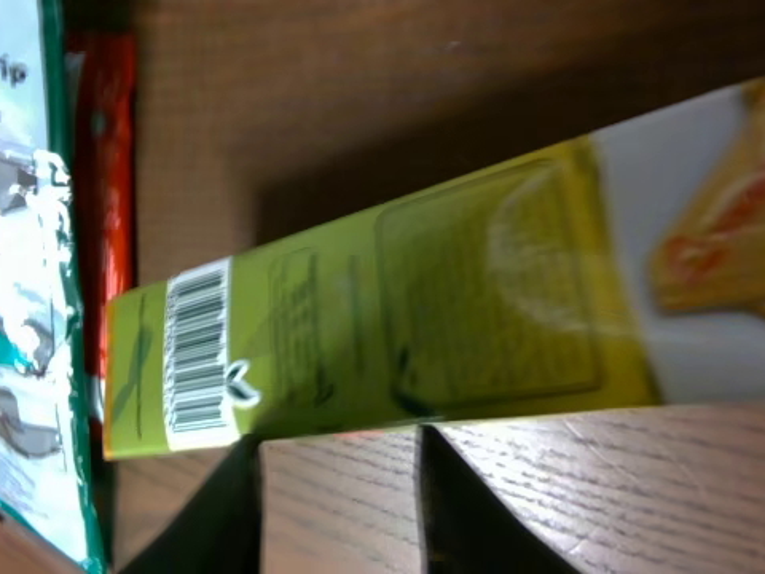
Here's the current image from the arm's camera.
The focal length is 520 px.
In the photo, is the barcode right or left of the package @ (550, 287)?
Answer:
left
in the photo, does the package have to go down or up to get to the barcode?
Answer:
down
